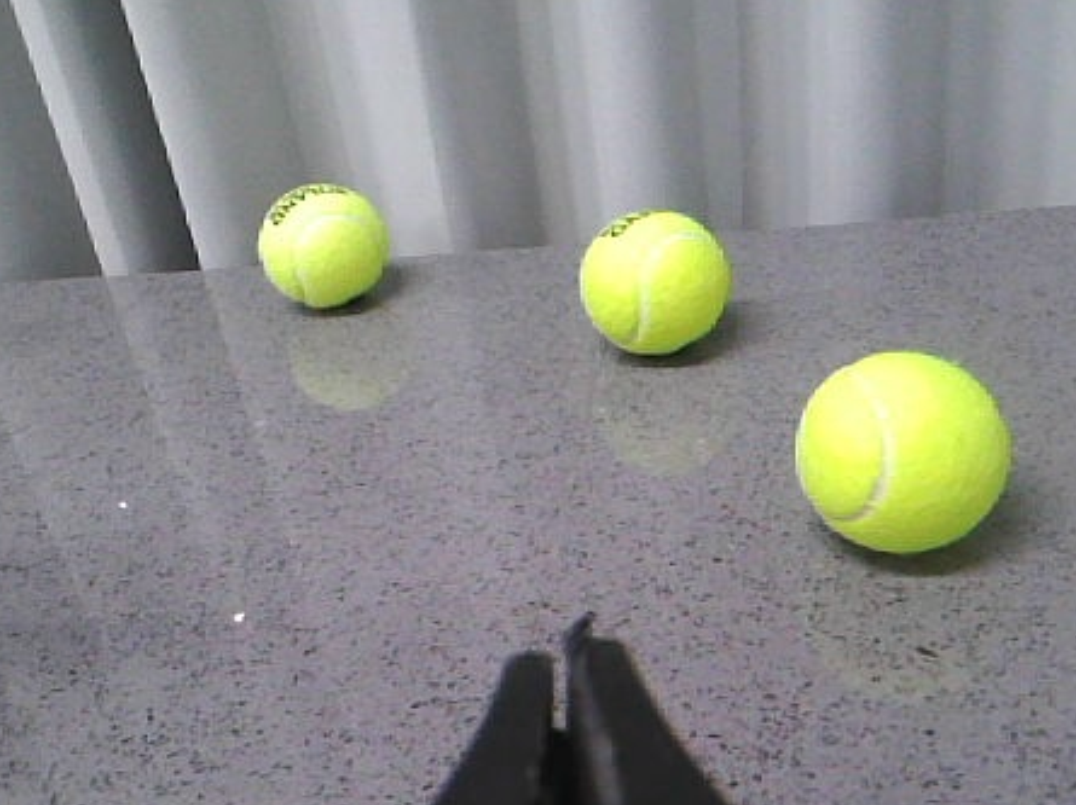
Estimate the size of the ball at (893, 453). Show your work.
Real span ≈ 6.5 cm
Endpoints: (796, 453), (1009, 453)
Span in pixels = 1009 - 796 = 213 px
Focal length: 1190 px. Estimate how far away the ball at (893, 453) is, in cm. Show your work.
Depth = focal length × real span / span in pixels = 1190 × 6.5 / 213 = 36.3 cm
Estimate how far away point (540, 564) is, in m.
0.42
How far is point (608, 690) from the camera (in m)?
0.10
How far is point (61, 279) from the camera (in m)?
0.75
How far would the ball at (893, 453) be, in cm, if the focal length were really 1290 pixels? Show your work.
Depth = focal length × real span / span in pixels = 1290 × 6.5 / 213 = 39.4 cm
